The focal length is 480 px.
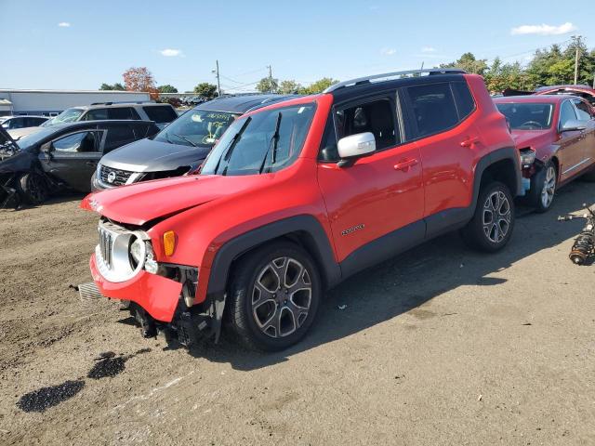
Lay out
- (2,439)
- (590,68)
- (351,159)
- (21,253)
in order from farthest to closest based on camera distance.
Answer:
(590,68)
(21,253)
(351,159)
(2,439)

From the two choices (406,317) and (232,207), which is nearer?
(232,207)

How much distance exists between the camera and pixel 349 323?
12.9 feet

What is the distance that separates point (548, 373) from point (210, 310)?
2.21 meters

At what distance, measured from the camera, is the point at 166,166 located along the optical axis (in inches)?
276

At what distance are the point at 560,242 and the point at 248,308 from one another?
4.24 metres

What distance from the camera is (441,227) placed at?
466cm

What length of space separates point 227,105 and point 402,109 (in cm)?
432

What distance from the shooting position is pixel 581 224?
6.51 meters

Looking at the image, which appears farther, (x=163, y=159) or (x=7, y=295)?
(x=163, y=159)

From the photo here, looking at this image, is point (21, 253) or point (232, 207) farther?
point (21, 253)

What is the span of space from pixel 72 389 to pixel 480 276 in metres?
3.71

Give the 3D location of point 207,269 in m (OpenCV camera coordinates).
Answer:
(-0.58, 0.30, 3.12)

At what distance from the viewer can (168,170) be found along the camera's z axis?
700 centimetres

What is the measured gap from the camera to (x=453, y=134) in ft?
15.6

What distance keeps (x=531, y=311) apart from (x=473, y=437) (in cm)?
176

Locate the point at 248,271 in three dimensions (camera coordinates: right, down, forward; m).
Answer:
(-0.34, 0.34, 3.31)

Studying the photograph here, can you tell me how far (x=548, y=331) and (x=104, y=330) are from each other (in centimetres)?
357

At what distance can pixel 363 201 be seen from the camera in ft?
12.9

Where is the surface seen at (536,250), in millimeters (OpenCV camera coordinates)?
(2725, 312, 5484)

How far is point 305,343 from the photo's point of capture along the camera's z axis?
3.67 m

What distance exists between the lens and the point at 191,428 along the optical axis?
279 cm

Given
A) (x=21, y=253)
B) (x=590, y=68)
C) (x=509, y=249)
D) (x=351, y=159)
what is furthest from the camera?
(x=590, y=68)
